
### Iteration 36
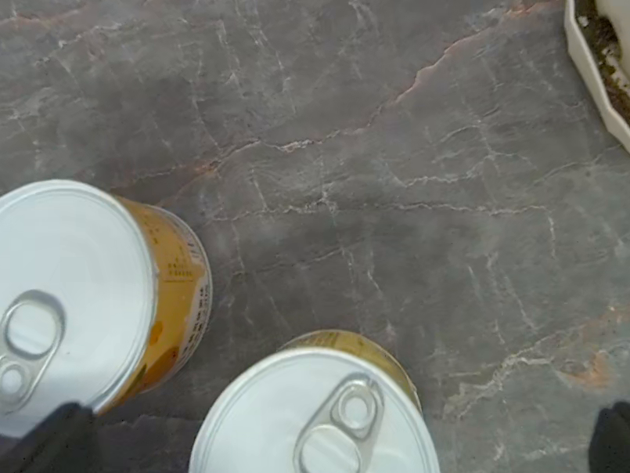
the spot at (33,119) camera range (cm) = 25.4
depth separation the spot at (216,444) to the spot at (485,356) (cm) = 5.0
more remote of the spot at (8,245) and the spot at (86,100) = spot at (86,100)
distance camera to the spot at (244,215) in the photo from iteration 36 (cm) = 23.8

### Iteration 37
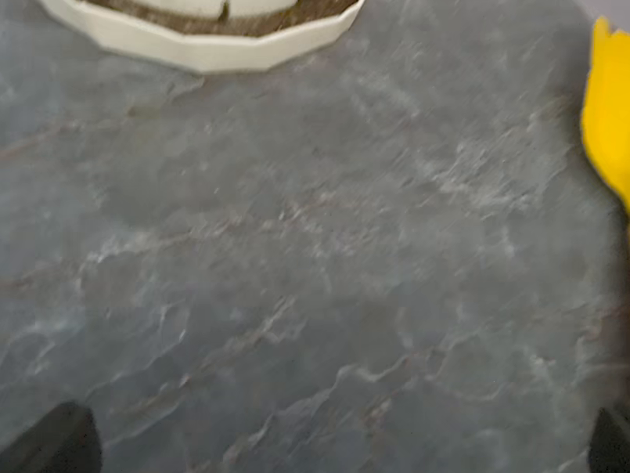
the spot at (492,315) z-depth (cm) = 17.7
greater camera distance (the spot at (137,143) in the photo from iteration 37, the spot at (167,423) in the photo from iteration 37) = spot at (137,143) in the photo from iteration 37
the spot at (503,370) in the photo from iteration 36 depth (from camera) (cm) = 22.0
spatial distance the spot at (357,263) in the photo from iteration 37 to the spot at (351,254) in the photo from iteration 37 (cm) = 0.4
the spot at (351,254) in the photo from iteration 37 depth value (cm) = 17.7
